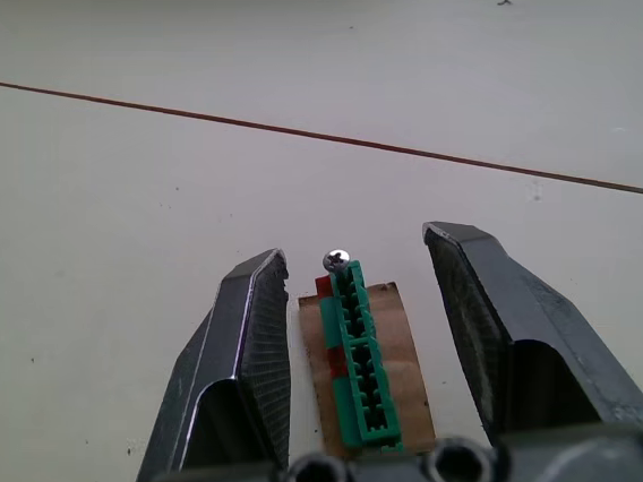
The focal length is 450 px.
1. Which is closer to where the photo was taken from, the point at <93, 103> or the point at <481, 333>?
point at <481, 333>
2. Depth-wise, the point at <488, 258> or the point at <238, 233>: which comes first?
point at <488, 258>
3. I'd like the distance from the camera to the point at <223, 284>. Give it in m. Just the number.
0.082
